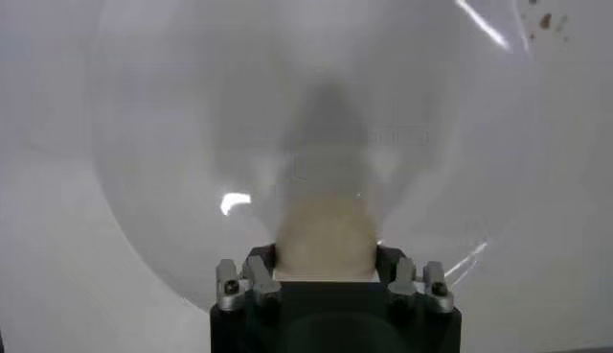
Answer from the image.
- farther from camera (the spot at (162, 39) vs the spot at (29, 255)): spot at (29, 255)
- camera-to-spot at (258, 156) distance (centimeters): 25
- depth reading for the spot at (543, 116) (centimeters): 26
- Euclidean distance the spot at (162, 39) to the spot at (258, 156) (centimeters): 10
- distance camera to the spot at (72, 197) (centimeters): 25
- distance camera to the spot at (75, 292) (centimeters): 26
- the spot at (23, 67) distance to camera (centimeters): 23
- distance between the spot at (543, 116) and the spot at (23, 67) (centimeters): 41
